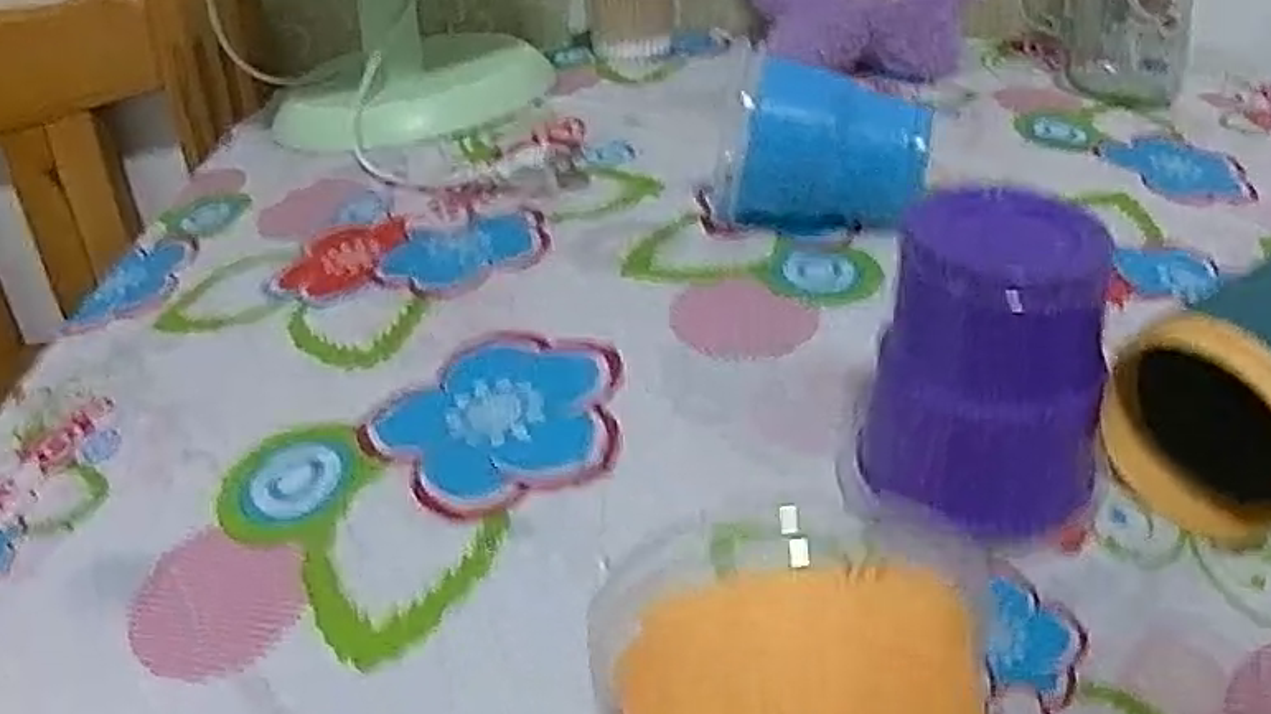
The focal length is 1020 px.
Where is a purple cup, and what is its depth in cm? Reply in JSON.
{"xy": [991, 361], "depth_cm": 22.9}
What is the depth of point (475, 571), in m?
0.26
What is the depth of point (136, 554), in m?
0.27
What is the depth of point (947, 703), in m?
0.16
